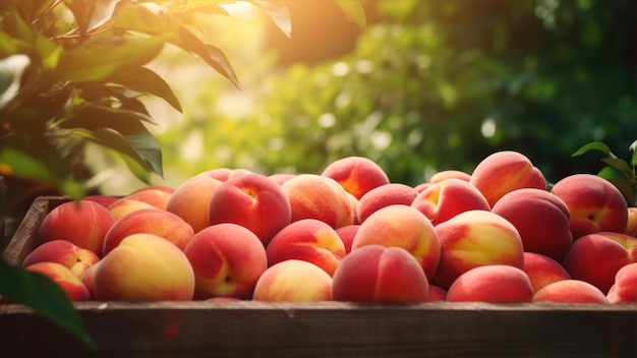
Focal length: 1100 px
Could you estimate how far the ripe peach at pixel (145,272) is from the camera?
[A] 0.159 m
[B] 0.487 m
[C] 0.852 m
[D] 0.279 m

C

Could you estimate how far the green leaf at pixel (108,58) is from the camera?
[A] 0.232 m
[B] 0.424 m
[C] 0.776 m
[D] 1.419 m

C

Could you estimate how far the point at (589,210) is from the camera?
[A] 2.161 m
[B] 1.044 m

B

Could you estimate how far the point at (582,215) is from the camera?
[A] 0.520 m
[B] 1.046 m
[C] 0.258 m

B

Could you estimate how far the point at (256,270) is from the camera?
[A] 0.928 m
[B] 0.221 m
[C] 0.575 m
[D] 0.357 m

A

